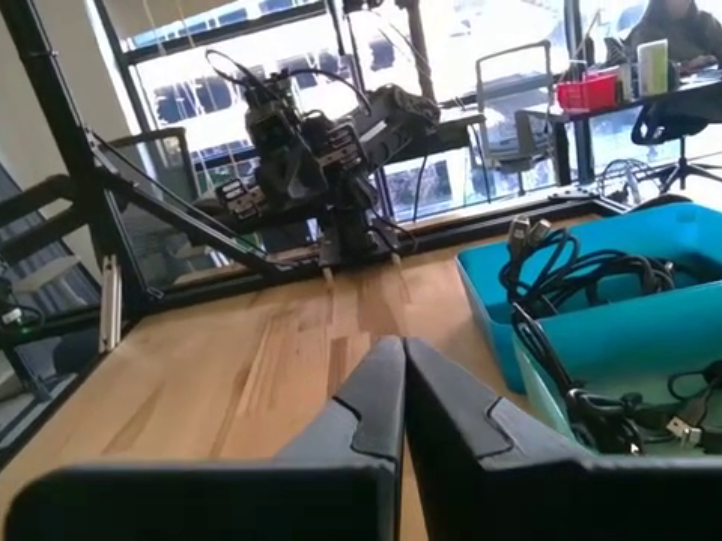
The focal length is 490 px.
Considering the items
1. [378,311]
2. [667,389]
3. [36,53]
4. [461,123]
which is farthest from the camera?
[461,123]

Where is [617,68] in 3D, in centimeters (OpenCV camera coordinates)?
(118.5, -93.5, 223.7)

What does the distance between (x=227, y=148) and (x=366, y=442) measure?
12.549 ft

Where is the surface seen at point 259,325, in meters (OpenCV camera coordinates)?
(-0.135, 0.073, 0.647)

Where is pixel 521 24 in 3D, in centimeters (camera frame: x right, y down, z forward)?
(108.5, -166.6, 328.5)

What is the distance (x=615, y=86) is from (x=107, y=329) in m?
2.319

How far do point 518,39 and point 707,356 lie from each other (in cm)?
346.4

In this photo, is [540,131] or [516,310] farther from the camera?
[540,131]

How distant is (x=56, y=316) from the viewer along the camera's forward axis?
32.51 inches

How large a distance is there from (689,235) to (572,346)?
10.40 inches

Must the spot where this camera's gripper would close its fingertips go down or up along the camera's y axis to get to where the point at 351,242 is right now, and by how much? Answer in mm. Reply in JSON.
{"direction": "up", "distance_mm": 62}

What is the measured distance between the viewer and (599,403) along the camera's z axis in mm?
281

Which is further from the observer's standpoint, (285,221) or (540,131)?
(540,131)

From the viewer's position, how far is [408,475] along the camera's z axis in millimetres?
337

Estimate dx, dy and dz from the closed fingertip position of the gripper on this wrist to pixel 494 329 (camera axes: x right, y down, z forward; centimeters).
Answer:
(9.2, 2.7, 26.5)

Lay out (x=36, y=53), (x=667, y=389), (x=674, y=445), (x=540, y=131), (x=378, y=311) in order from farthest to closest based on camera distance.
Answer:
(x=540, y=131)
(x=36, y=53)
(x=378, y=311)
(x=667, y=389)
(x=674, y=445)

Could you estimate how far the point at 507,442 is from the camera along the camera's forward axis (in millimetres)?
61

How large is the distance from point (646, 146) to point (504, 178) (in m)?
0.932

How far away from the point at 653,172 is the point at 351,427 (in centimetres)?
376.6

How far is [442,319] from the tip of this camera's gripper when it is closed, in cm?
44.2

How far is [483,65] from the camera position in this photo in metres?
3.233

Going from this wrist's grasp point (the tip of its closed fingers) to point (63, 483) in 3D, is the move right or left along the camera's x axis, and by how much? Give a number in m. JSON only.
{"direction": "left", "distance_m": 0.031}

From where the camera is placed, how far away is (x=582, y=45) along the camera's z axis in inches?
131.46

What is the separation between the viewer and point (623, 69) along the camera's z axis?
222.8 centimetres

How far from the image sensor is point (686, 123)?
2.905 meters

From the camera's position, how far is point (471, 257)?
1.737 feet

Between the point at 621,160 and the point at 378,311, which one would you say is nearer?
the point at 378,311
